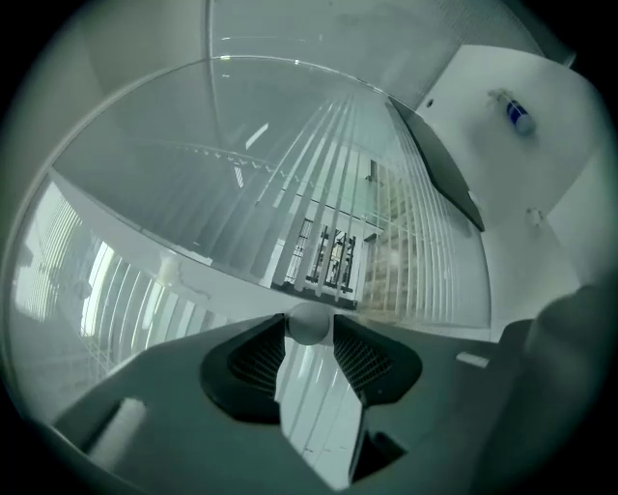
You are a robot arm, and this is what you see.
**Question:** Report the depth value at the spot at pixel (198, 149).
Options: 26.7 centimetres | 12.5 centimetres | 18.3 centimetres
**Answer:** 18.3 centimetres

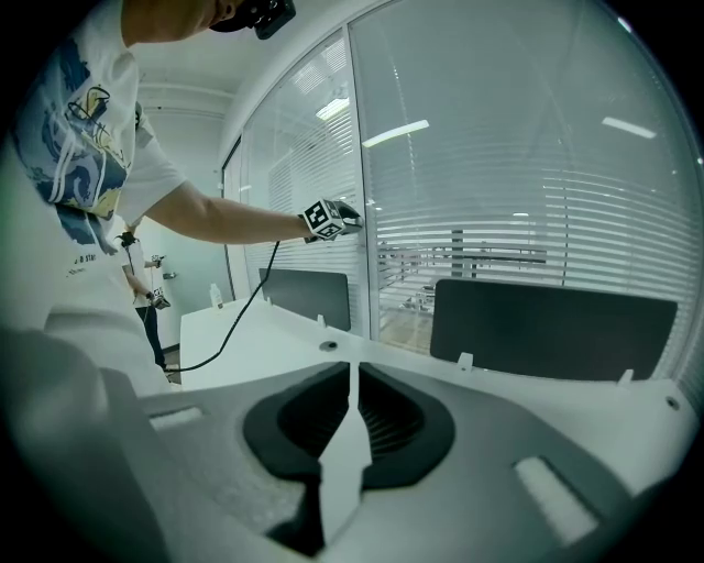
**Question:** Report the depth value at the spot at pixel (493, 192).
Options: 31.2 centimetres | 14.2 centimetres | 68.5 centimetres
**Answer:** 31.2 centimetres

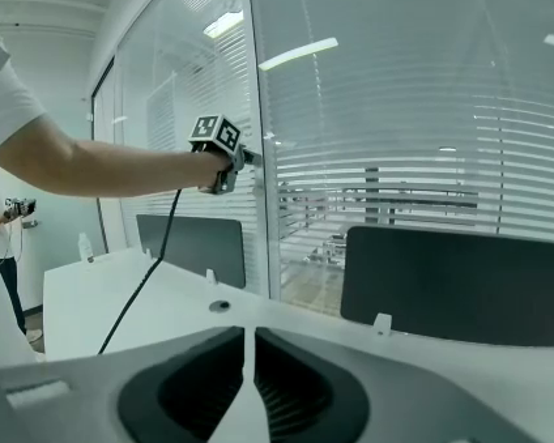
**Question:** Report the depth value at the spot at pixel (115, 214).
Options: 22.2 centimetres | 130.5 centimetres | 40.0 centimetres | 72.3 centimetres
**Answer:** 130.5 centimetres

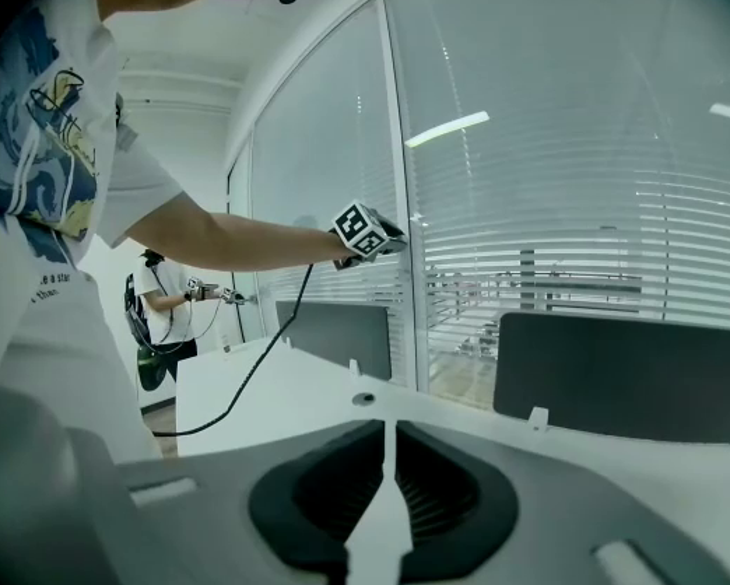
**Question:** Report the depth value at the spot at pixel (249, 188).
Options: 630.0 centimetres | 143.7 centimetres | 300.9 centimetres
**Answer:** 143.7 centimetres

